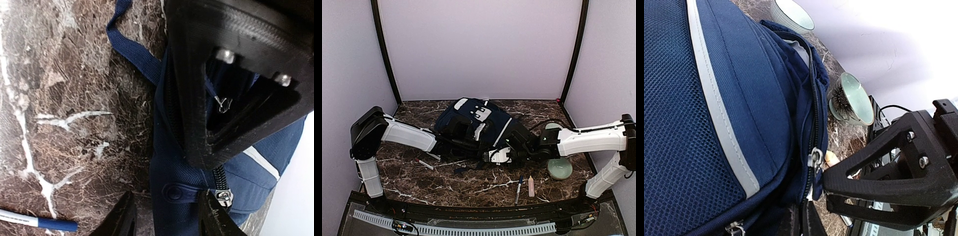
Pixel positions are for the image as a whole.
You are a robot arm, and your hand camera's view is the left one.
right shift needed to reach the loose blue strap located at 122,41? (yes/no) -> No
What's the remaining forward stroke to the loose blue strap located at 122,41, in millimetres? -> About 113 mm
